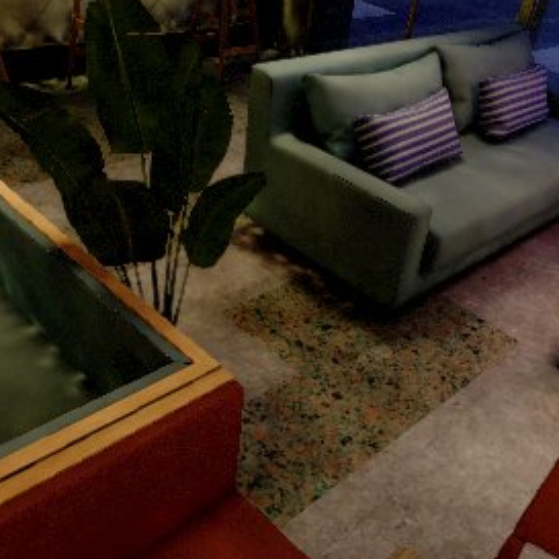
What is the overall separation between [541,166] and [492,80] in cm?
55

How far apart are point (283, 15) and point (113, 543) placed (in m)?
5.67

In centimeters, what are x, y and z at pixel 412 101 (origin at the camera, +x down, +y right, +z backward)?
(-88, 68, -335)

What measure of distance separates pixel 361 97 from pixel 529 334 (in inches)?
54.3

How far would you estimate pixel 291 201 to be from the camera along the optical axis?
3.18 meters

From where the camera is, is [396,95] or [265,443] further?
[396,95]

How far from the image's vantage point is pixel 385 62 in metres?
3.54

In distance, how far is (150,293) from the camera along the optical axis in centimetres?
304

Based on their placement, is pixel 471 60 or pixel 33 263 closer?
pixel 33 263

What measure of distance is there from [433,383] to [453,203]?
35.2 inches

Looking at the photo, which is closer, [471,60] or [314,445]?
[314,445]

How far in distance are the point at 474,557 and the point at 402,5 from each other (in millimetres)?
9986

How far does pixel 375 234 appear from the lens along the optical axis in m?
2.85

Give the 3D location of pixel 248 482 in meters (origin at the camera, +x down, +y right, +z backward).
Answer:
(0.70, -0.10, -2.20)

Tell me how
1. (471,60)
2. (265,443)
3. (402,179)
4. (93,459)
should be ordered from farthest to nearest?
(471,60)
(402,179)
(265,443)
(93,459)

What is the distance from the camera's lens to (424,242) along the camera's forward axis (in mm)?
2836

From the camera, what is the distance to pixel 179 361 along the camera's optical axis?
59.4 inches

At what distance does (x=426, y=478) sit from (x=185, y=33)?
4.56 meters

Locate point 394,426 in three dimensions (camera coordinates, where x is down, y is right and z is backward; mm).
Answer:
(582, 452, -2485)

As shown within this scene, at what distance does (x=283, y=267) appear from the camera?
334 cm

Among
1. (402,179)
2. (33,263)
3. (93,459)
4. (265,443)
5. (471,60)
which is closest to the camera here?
(93,459)

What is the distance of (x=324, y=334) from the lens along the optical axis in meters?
2.92

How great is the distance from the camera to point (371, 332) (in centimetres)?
296
